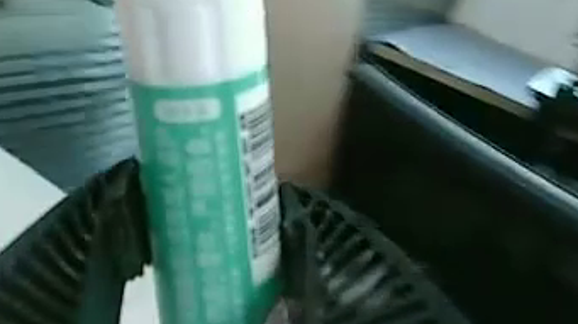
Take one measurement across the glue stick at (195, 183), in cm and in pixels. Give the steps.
Physical size ~ 2.1 cm
Opposite edges: (143, 188), (274, 176)
Size in the image = sqrt((274 - 143)**2 + (188 - 176)**2) = 132 px
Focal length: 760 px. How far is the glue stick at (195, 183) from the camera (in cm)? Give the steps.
Depth = focal length * physical size / size in the image = 760 * 2.1 / 132 = 12.1 cm
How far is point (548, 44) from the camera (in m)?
1.76
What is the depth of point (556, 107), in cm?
110.0
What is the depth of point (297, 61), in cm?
124.9
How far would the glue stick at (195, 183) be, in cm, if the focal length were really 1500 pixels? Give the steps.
Depth = focal length * physical size / size in the image = 1500 * 2.1 / 132 = 23.9 cm
